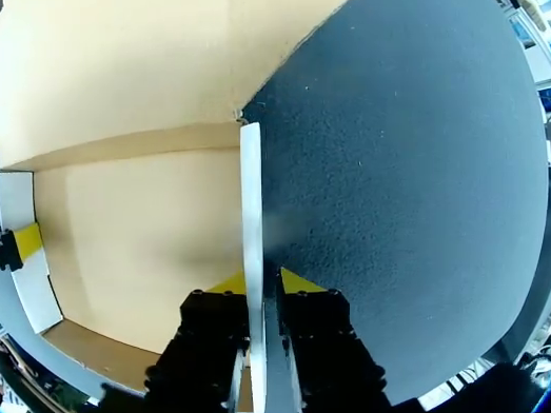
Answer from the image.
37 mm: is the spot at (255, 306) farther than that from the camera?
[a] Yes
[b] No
[a]
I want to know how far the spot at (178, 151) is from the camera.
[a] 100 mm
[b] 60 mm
[a]
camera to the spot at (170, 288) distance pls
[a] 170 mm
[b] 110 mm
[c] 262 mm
[b]
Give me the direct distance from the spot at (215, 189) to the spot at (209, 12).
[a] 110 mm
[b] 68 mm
[a]
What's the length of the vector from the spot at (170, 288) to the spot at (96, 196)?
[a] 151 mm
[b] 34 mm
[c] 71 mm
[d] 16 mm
[c]
